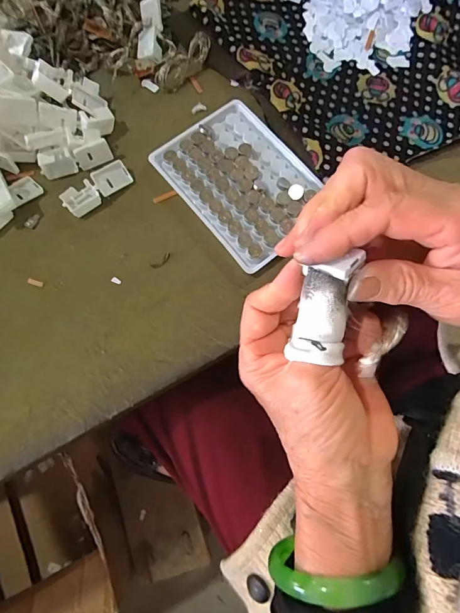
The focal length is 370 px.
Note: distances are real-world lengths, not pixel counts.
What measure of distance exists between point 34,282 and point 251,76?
0.243m

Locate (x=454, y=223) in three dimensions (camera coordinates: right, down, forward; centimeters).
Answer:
(9.8, -3.6, 16.3)

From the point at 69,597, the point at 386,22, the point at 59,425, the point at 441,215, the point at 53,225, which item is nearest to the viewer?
the point at 441,215

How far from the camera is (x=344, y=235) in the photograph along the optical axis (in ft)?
0.560

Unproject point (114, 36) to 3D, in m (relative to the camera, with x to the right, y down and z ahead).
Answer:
(-0.100, -0.235, 0.325)

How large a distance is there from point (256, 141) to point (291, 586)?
305 millimetres

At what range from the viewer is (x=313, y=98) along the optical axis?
1.041 feet

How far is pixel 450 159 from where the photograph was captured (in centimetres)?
31.2

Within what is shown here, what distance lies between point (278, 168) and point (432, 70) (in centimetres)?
16.5

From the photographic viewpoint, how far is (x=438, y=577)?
184 mm

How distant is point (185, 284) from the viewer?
0.279 meters

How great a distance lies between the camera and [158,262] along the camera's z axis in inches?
11.17

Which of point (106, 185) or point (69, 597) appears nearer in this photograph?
point (106, 185)

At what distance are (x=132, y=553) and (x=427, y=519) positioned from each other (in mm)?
611

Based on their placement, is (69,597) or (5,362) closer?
(5,362)

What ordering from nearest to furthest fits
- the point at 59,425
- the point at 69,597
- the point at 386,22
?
the point at 59,425 < the point at 386,22 < the point at 69,597

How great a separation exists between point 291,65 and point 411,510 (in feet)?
1.164

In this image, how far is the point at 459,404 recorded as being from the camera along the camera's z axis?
21.2cm

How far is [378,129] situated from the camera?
0.311 meters

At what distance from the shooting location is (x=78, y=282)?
27.8 centimetres

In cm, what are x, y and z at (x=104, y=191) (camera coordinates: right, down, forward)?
(-9.9, -9.0, 29.3)

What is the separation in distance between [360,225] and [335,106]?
0.199 metres

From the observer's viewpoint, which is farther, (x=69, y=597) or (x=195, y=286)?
(x=69, y=597)
